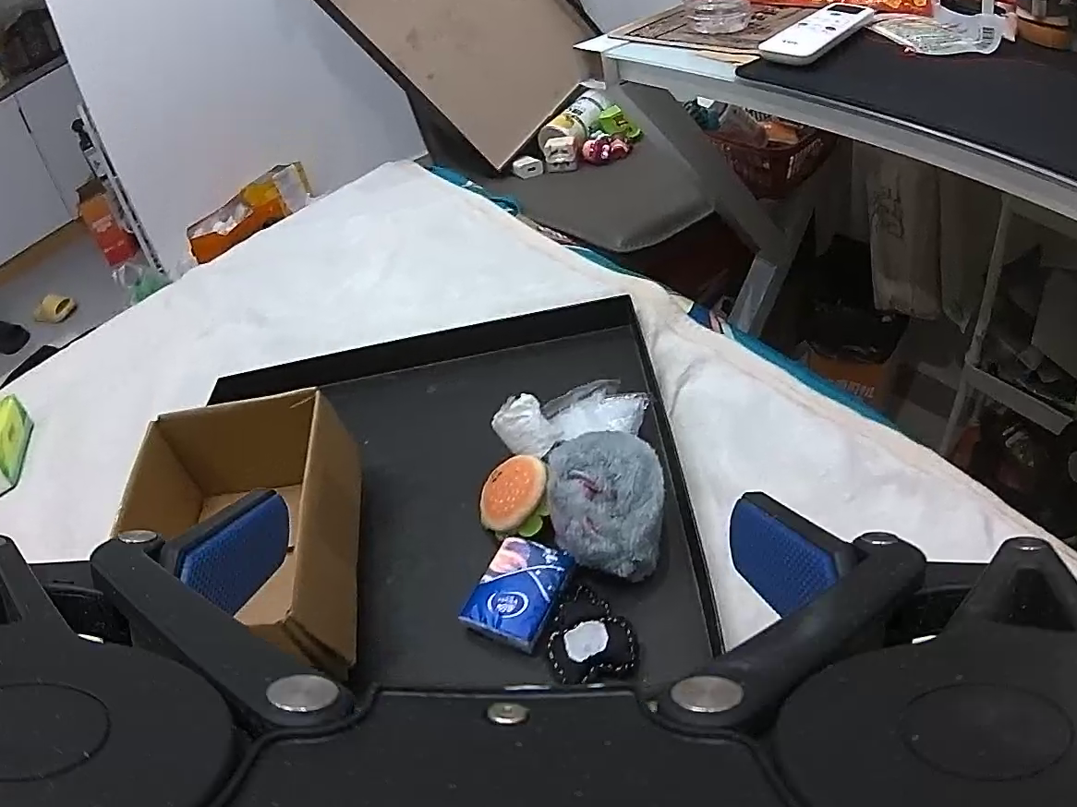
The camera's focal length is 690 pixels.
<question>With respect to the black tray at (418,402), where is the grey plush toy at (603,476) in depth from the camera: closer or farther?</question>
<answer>closer</answer>
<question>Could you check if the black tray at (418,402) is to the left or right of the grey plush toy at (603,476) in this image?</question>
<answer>left</answer>
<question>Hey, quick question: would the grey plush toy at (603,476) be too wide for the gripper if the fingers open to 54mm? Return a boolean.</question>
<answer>True</answer>
